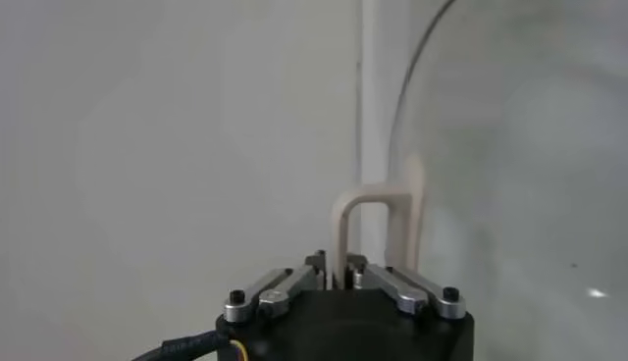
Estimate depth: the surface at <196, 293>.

56.1 cm

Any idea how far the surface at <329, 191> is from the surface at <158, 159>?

27.8 cm

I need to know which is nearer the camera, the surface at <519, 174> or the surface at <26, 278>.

The surface at <519, 174>

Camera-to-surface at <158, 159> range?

50.3 cm

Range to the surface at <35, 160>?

48.6 cm

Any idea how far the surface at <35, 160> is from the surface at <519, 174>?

62.4 cm

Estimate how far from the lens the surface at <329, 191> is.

54.7 cm

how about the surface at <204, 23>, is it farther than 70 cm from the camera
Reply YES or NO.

NO

